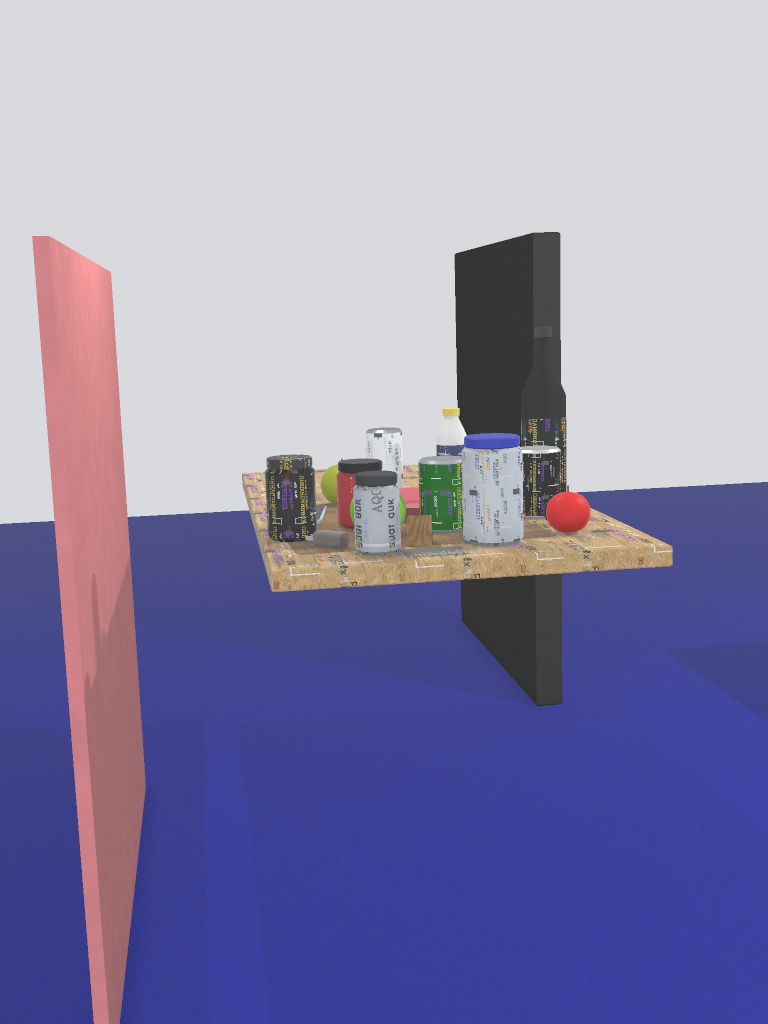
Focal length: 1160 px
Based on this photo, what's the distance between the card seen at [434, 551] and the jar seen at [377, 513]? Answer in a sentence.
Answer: That's roughly 0.10 meters.
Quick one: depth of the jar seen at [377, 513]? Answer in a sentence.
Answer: I'd say 1.58 meters.
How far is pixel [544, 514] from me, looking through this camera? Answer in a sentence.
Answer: Its depth is about 1.78 meters.
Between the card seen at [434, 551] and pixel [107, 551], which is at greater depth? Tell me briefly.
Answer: Pixel [107, 551].
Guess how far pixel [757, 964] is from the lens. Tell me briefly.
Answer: Around 1.83 meters.
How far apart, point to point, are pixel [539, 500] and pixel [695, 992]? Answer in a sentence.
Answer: I'd say 0.79 meters.
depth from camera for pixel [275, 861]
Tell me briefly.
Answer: Around 2.23 meters.
